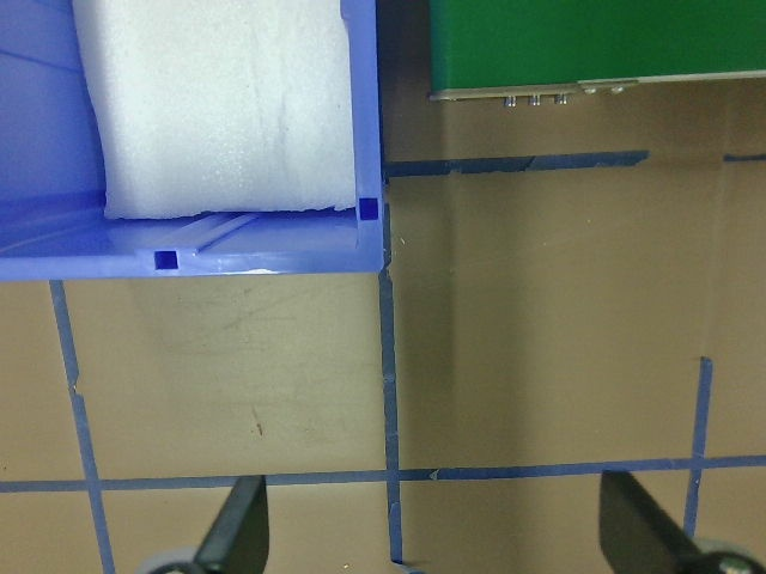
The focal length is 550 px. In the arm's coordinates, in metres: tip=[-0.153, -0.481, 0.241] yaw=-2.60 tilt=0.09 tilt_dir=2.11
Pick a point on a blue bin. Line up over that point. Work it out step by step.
Blue bin: at (56, 236)
Going straight down, the gripper lands at: (405, 298)
Offset right in the picture ≈ -0.196 m
Offset up in the picture ≈ 0.060 m
Picture right, in the arm's axes = (cos(yaw), sin(yaw)) = (cos(-2.60), sin(-2.60)) = (-0.857, -0.516)
Picture up, in the arm's axes = (-sin(yaw), cos(yaw)) = (0.516, -0.857)
Move = offset right × picture right + offset up × picture up = -0.196 × (-0.857, -0.516) + 0.060 × (0.516, -0.857) = (0.199, 0.050) m
New position = tip + move = (-0.153, -0.481) + (0.199, 0.050) = (0.046, -0.431) m
Distance to move = √(0.199² + 0.050²) = 0.205 m
Lined up to begin with (within 0.02 m)? 0.205 ≥ 0.02, so no
